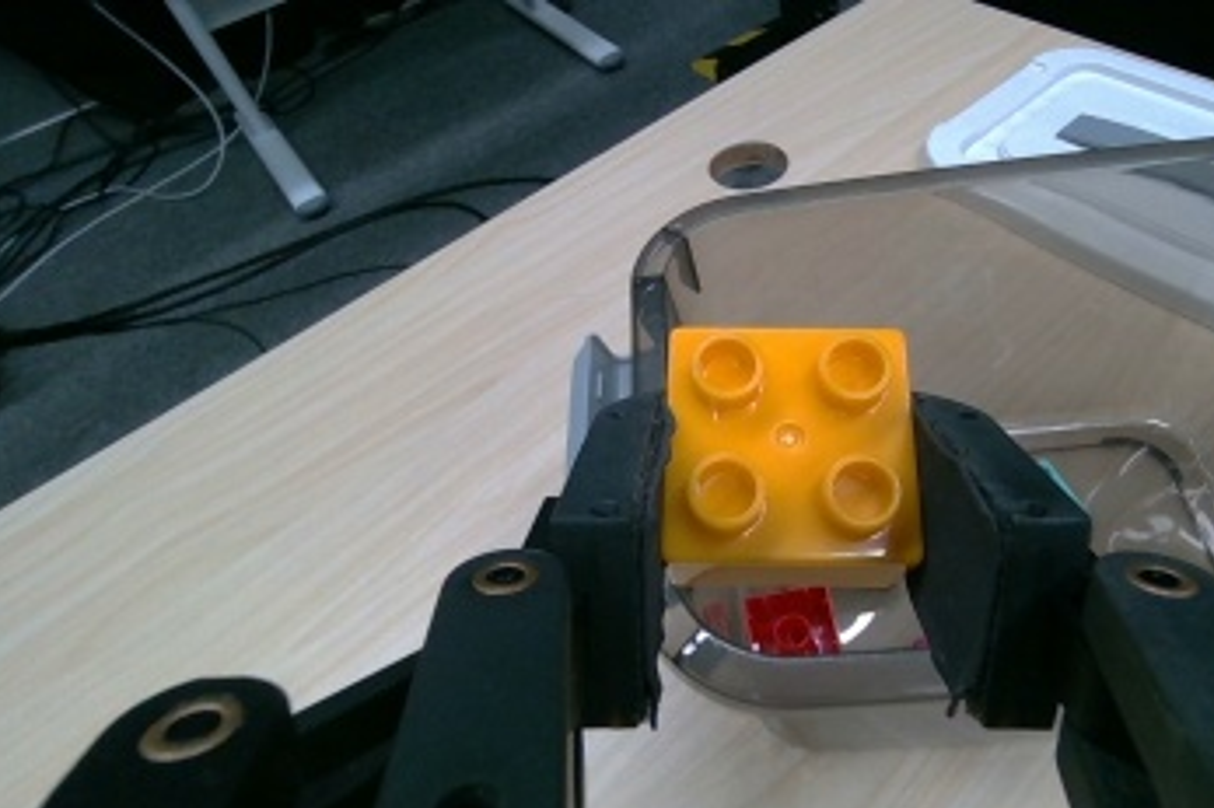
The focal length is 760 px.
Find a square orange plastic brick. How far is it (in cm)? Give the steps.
Location: (788, 477)
Edge pixels: (792, 330), (792, 582)
Apparent span = 582 − 330 = 252 px
Real span ≈ 3.5 cm
Distance from the camera = focal length × real span / apparent span = 760 × 3.5 / 252 = 10.6 cm
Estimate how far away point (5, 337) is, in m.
1.430
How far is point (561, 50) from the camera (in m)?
1.848
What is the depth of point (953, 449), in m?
0.089
